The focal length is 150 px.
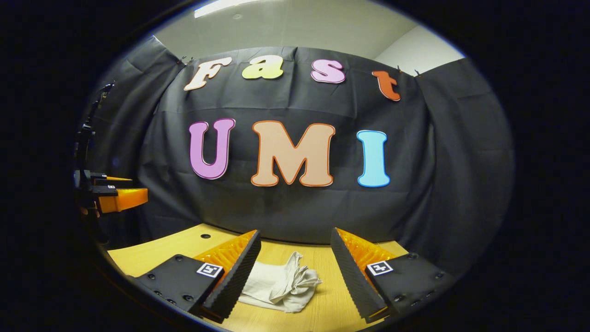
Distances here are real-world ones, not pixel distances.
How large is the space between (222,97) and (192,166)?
0.357 meters

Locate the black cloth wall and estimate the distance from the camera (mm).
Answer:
(295,207), 569 mm

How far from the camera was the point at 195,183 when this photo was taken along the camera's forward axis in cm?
54.1

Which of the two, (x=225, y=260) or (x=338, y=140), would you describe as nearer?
(x=225, y=260)

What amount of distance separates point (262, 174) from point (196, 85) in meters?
0.605

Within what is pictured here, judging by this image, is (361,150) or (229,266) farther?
(361,150)

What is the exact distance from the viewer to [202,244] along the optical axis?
20.16 inches

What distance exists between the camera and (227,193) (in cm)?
54.9

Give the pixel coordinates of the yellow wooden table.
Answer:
(332, 304)

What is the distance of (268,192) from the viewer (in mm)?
564

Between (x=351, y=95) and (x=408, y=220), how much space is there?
29.98 inches

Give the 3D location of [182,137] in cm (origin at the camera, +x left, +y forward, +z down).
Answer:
(50.7, 50.5, -16.4)

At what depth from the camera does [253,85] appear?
0.523 meters

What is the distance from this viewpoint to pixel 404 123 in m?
0.594

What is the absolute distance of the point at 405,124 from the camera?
594mm

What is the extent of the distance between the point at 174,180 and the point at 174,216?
0.761ft

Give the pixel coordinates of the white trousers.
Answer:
[279, 285]

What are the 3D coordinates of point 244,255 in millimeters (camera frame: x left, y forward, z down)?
(37, 85, 70)

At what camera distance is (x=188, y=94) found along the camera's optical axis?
1.580 ft
